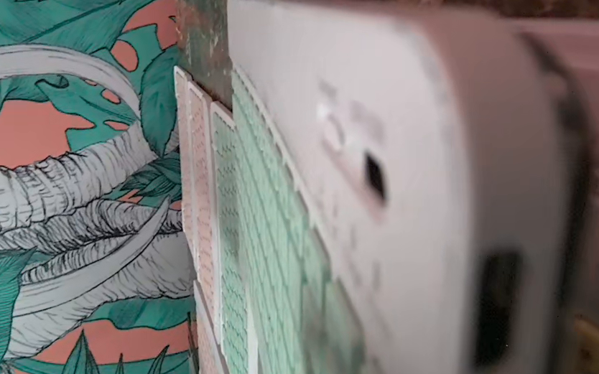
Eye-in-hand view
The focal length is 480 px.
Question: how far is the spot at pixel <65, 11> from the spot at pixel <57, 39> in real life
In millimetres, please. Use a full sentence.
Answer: A straight line from the spot at pixel <57, 39> to the spot at pixel <65, 11> would be 40 mm long.

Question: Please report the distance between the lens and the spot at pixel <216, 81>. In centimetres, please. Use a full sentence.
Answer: The distance between the lens and the spot at pixel <216, 81> is 44 cm.

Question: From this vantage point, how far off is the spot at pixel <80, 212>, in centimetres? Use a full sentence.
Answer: The spot at pixel <80, 212> has a depth from the camera of 77 cm.

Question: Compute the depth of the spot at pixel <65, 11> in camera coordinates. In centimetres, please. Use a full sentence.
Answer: The spot at pixel <65, 11> has a depth from the camera of 68 cm.

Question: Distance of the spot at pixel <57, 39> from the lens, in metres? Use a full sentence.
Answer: Along the camera's viewing axis, the spot at pixel <57, 39> is 0.69 m out.

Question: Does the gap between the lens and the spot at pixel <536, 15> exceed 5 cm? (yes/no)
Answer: yes

